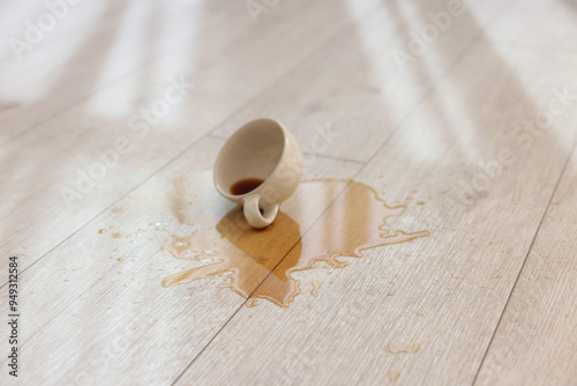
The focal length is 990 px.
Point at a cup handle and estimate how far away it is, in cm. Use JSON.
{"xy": [256, 212], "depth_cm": 94.0}
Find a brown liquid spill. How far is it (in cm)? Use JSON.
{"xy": [290, 240], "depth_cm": 94.6}
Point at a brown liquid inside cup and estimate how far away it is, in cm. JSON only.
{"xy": [246, 185], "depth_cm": 98.6}
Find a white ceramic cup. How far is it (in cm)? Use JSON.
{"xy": [262, 164], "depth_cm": 99.6}
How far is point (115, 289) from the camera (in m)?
0.892
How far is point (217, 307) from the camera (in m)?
0.869
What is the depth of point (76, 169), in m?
1.076
